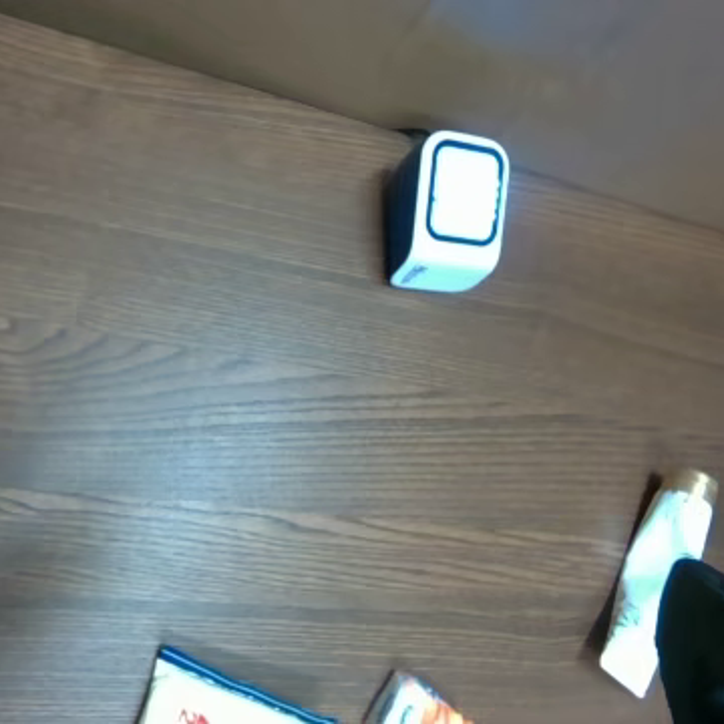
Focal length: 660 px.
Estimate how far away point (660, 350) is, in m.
0.724
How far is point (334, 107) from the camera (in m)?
0.618
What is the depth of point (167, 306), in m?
0.525
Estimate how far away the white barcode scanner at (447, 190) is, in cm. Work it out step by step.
True span ≈ 13.9 cm
Opposite edges: (447, 131), (447, 290)
Apparent span = 290 - 131 = 159 px
Depth = focal length * true span / apparent span = 660 * 13.9 / 159 = 57.7 cm
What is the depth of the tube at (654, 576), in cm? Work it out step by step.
True span ≈ 21.9 cm
Opposite edges: (615, 676), (697, 471)
Apparent span = sqrt((697 - 615)^2 + (676 - 471)^2) = 221 px
Depth = focal length * true span / apparent span = 660 * 21.9 / 221 = 65.4 cm
